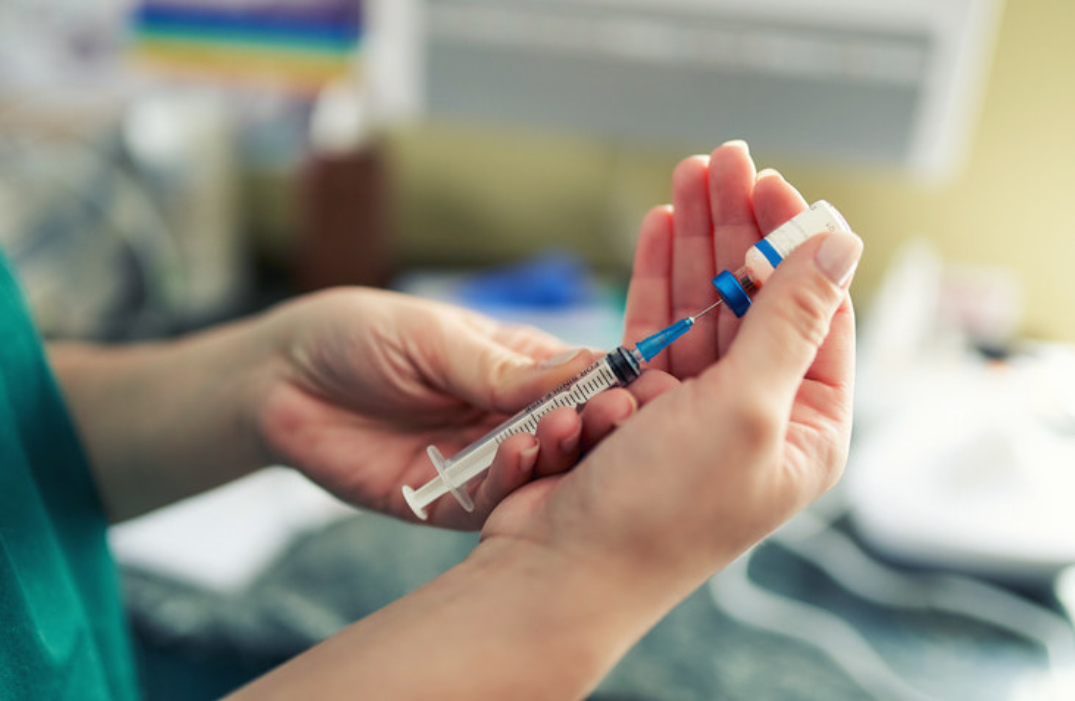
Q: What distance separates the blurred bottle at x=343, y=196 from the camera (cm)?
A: 68.4 cm.
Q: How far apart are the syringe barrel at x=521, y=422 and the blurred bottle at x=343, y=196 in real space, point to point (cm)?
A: 35.7 cm.
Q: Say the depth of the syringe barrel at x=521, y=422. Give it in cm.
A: 36.8 cm.
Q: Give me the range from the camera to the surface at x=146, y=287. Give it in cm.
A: 70.8 cm.
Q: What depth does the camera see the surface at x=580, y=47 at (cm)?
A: 63.3 cm.
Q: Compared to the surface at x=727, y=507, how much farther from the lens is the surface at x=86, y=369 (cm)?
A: 15.5 cm.
